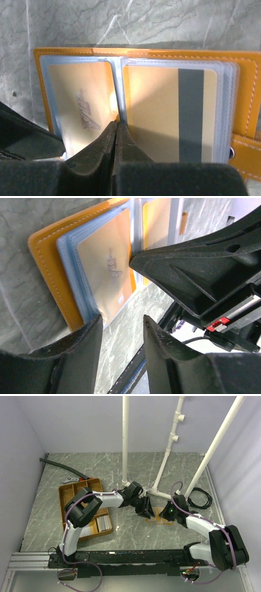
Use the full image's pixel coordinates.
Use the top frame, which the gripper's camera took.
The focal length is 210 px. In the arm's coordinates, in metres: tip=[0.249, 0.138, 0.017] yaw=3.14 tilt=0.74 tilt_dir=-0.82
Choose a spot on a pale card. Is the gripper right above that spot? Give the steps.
Pale card: at (81, 101)
Going straight down, the gripper lands at: (122, 122)
Gap right in the picture ~ -0.030 m
Gap up in the picture ~ 0.015 m
Picture right, in the arm's axes = (cos(yaw), sin(yaw)) = (cos(3.14), sin(3.14)) = (-1.000, 0.002)
Picture up, in the arm's axes = (-sin(yaw), cos(yaw)) = (-0.002, -1.000)
Move = gap right * picture right + gap up * picture up = -0.030 * (-1.000, 0.002) + 0.015 * (-0.002, -1.000) = (0.030, -0.015) m
Target = tip + move = (0.249, 0.138) + (0.030, -0.015) = (0.279, 0.123) m
Length of the move = sqrt(0.030**2 + (-0.015)**2) = 0.034 m
Lined up (within 0.02 m)? 0.034 >= 0.02, so no
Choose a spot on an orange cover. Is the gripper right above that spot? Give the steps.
Orange cover: at (250, 81)
Going straight down, the gripper lands at: (122, 122)
Gap right in the picture ~ 0.075 m
Gap up in the picture ~ 0.043 m
Picture right, in the arm's axes = (cos(yaw), sin(yaw)) = (cos(3.14), sin(3.14)) = (-1.000, 0.002)
Picture up, in the arm's axes = (-sin(yaw), cos(yaw)) = (-0.002, -1.000)
Move = gap right * picture right + gap up * picture up = 0.075 * (-1.000, 0.002) + 0.043 * (-0.002, -1.000) = (-0.075, -0.043) m
Target = tip + move = (0.249, 0.138) + (-0.075, -0.043) = (0.174, 0.095) m
Length of the move = sqrt((-0.075)**2 + (-0.043)**2) = 0.086 m
Lined up (within 0.02 m)? 0.086 >= 0.02, so no
